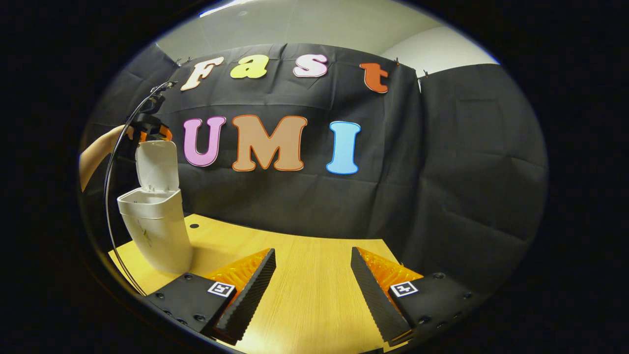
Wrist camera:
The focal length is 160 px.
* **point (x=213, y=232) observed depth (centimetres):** 71.0
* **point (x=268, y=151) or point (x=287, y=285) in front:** point (x=287, y=285)
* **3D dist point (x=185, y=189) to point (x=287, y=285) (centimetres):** 81.5
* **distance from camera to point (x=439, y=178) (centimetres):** 73.6
